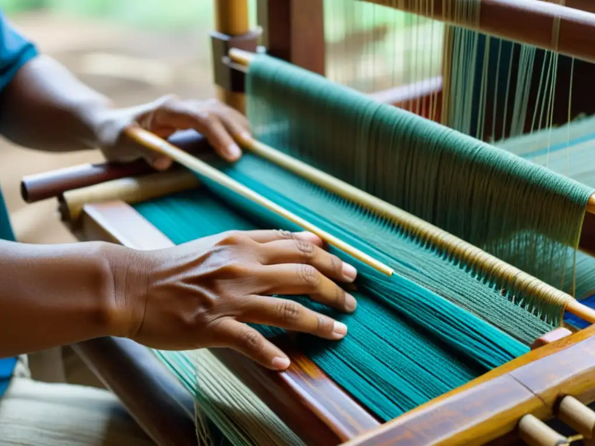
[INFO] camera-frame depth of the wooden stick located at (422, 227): 0.873m
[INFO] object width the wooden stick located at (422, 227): 0.013m
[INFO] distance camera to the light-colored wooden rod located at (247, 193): 0.928m
